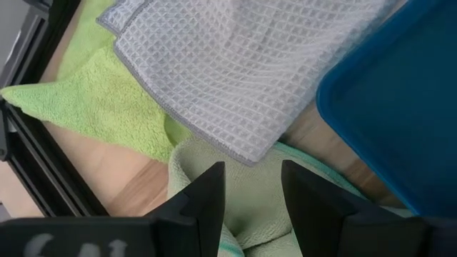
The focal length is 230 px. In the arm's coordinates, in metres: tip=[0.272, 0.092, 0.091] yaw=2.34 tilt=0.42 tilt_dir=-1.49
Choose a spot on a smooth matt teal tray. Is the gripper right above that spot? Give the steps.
Smooth matt teal tray: pixel (400, 107)
Spot straight below the gripper: (277, 146)
Gap right in the image: about 0.088 m
Gap up in the image: about 0.030 m
Image right, in the arm's axes = (cos(yaw), sin(yaw)) = (cos(2.34), sin(2.34)) = (-0.696, 0.718)
Image up, in the arm's axes = (-sin(yaw), cos(yaw)) = (-0.718, -0.696)
Move = gap right * image right + gap up * image up = 0.088 * (-0.696, 0.718) + 0.030 * (-0.718, -0.696) = (-0.083, 0.042) m
New position = tip + move = (0.272, 0.092) + (-0.083, 0.042) = (0.189, 0.134) m
Distance to move = sqrt((-0.083)^2 + 0.042^2) = 0.093 m
Lined up (within 0.02 m)? 0.093 >= 0.02, so no
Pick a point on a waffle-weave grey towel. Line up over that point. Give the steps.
Waffle-weave grey towel: pixel (243, 71)
Spot straight below the gripper: (277, 146)
Gap right in the image: about -0.031 m
Gap up in the image: about 0.062 m
Image right, in the arm's axes = (cos(yaw), sin(yaw)) = (cos(2.34), sin(2.34)) = (-0.696, 0.718)
Image up, in the arm's axes = (-sin(yaw), cos(yaw)) = (-0.718, -0.696)
Move = gap right * image right + gap up * image up = -0.031 * (-0.696, 0.718) + 0.062 * (-0.718, -0.696) = (-0.023, -0.065) m
New position = tip + move = (0.272, 0.092) + (-0.023, -0.065) = (0.249, 0.027) m
Distance to move = sqrt((-0.023)^2 + (-0.065)^2) = 0.069 m
Lined up before the move (within 0.02 m)? 0.069 >= 0.02, so no
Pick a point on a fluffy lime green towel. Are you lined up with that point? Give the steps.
Fluffy lime green towel: pixel (107, 107)
Spot straight below the gripper: (277, 146)
Gap right in the image: about -0.190 m
Gap up in the image: about 0.032 m
Image right, in the arm's axes = (cos(yaw), sin(yaw)) = (cos(2.34), sin(2.34)) = (-0.696, 0.718)
Image up, in the arm's axes = (-sin(yaw), cos(yaw)) = (-0.718, -0.696)
Move = gap right * image right + gap up * image up = -0.190 * (-0.696, 0.718) + 0.032 * (-0.718, -0.696) = (0.109, -0.159) m
New position = tip + move = (0.272, 0.092) + (0.109, -0.159) = (0.381, -0.067) m
Distance to move = sqrt(0.109^2 + (-0.159)^2) = 0.193 m
Lined up (within 0.02 m)? 0.193 >= 0.02, so no
